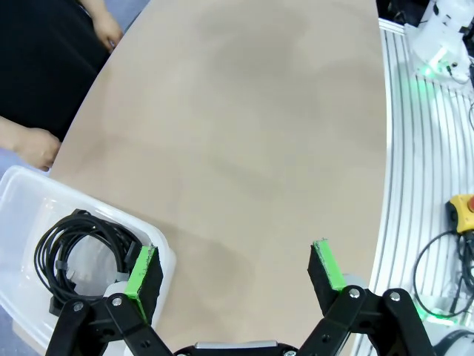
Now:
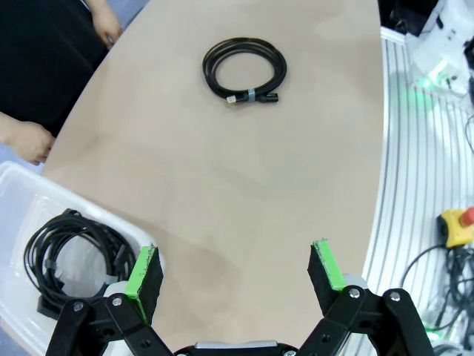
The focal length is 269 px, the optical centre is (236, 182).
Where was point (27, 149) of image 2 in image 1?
[36, 155]
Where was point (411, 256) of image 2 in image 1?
[422, 244]
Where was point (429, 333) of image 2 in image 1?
[443, 320]
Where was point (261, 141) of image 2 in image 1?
[266, 134]
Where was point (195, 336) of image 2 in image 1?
[209, 331]
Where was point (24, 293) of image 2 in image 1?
[36, 295]
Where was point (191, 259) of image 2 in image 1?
[202, 253]
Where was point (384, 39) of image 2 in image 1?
[383, 30]
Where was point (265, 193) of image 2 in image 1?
[273, 184]
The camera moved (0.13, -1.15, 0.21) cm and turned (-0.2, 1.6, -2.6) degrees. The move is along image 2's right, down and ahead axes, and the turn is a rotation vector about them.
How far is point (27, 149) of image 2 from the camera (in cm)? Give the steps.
Match in image 1: (36, 155)
Lens distortion: too large to triangulate
Depth by eye ≈ 48.2 cm
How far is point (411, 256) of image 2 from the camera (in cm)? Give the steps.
Match in image 1: (422, 244)
Lens distortion: too large to triangulate
Depth by eye ≈ 48.3 cm
